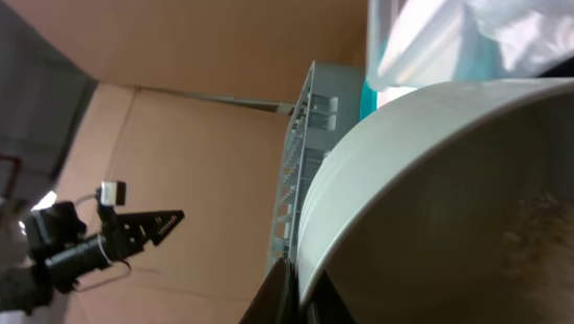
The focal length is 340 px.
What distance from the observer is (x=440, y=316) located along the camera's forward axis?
0.142m

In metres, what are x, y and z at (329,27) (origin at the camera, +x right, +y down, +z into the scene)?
(0.088, -0.280, 0.694)

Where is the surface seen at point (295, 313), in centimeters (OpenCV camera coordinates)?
(0.2, 3.3, 7.5)

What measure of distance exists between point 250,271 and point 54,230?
67.1 cm

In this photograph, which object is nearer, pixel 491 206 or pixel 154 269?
pixel 491 206

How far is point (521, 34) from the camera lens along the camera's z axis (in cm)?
18.2

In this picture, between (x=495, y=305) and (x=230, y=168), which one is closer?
(x=495, y=305)

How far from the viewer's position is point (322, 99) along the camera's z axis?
0.566 m

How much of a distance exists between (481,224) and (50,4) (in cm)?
89.4

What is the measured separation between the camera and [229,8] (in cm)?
66.7

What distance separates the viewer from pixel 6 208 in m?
2.589

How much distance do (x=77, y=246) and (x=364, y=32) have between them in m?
0.655

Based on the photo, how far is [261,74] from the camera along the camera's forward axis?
3.155 ft

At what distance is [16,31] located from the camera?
8.271 feet

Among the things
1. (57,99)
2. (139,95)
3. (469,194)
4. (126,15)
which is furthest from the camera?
(57,99)

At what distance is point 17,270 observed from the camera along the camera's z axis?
0.526 metres

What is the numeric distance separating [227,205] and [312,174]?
0.679m

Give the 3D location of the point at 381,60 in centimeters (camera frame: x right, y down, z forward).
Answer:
(6.0, -6.4, 21.1)

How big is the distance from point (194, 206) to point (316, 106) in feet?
2.395

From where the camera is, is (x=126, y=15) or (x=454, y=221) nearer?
(x=454, y=221)

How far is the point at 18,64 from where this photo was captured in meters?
2.558

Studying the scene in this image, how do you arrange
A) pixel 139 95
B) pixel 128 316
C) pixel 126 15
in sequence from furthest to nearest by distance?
1. pixel 139 95
2. pixel 128 316
3. pixel 126 15

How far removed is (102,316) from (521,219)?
121.1 cm
